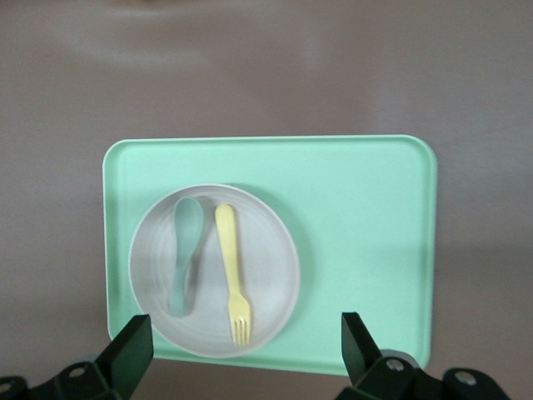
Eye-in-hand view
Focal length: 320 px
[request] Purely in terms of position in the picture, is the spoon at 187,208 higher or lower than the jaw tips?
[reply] Higher.
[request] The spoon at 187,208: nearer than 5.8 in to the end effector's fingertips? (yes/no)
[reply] No.
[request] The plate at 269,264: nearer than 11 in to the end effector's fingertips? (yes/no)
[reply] Yes.
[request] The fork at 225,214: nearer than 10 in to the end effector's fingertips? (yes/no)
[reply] Yes.
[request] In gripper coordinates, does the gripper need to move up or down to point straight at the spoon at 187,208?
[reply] Up.
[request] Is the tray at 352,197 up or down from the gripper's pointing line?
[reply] Up.
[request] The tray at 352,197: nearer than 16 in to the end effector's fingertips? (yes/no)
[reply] Yes.
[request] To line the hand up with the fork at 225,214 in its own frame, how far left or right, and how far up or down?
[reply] Left 1.4 in, up 0.9 in.
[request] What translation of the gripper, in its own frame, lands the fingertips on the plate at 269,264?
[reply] Right 0.5 in, down 1.4 in, forward 7.9 in.
